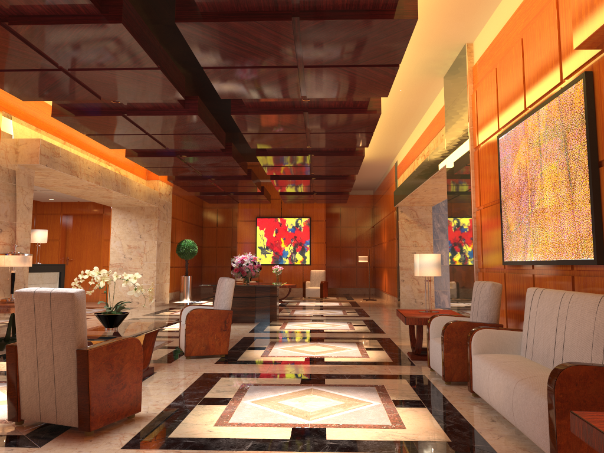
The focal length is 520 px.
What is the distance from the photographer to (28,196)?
28.7ft

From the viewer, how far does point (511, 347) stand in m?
4.47

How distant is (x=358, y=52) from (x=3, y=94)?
230 inches

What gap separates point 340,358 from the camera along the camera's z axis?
20.9 feet

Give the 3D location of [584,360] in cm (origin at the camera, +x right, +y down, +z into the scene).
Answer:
(180, 98, 332)

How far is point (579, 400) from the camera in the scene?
2.81 metres

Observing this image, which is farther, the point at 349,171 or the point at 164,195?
the point at 164,195

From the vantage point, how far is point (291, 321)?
10.5 m

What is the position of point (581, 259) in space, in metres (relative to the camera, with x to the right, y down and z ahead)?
(2.14, 0.41, 4.00)

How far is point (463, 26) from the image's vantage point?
6728 millimetres

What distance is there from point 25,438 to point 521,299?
14.9 ft

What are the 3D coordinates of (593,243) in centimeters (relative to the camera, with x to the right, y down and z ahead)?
(213, 28, 382)

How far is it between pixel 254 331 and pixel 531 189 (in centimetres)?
546

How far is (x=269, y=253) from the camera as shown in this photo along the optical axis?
1890cm

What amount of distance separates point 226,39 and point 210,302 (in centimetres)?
1209

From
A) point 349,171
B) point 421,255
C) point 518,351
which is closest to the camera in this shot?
point 518,351

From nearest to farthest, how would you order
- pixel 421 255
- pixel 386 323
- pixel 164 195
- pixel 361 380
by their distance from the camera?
1. pixel 361 380
2. pixel 421 255
3. pixel 386 323
4. pixel 164 195

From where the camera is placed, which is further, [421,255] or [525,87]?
[421,255]

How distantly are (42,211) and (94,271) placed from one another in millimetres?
12382

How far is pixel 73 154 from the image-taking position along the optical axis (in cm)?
958

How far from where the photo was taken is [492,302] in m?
5.06

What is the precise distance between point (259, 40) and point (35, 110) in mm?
5673

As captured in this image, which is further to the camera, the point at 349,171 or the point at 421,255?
the point at 349,171
